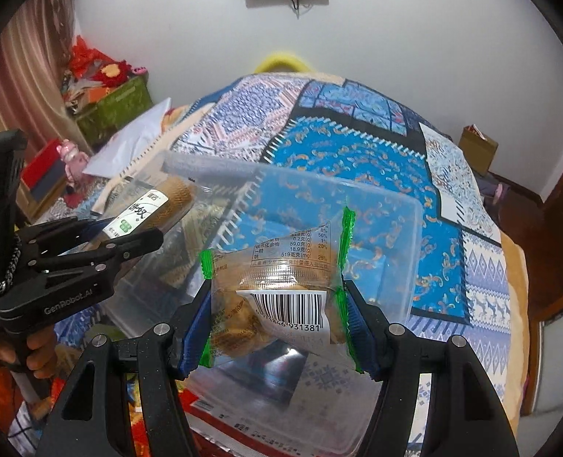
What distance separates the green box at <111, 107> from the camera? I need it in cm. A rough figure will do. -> 97
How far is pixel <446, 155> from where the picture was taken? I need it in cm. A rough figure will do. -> 30
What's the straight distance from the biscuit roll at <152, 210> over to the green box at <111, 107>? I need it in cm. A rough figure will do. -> 144
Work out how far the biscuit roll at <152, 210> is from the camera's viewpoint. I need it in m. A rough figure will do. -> 0.16
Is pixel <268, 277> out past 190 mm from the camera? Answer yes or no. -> no
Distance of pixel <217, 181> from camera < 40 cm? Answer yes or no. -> yes
